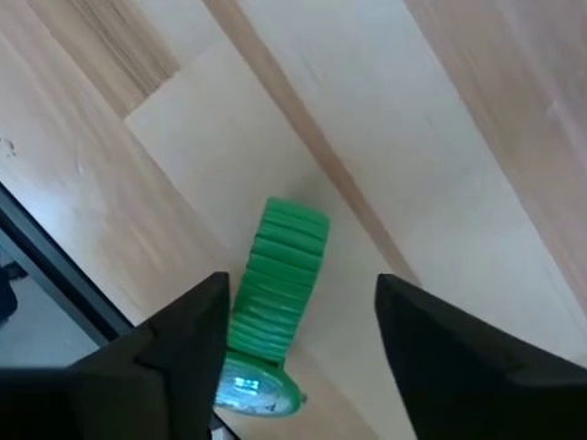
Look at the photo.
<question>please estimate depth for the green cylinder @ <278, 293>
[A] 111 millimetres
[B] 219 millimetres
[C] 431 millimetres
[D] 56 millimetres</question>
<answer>[A] 111 millimetres</answer>
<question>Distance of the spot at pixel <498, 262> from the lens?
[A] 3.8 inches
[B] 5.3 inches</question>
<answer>[B] 5.3 inches</answer>
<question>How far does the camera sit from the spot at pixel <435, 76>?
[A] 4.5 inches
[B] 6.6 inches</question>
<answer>[A] 4.5 inches</answer>
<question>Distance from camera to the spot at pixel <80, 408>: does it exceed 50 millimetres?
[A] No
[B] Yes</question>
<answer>[A] No</answer>
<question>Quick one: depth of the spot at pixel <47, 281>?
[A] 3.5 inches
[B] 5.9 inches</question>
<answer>[B] 5.9 inches</answer>
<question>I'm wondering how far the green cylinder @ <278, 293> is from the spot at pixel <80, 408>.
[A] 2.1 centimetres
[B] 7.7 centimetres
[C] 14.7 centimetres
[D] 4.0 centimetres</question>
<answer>[B] 7.7 centimetres</answer>
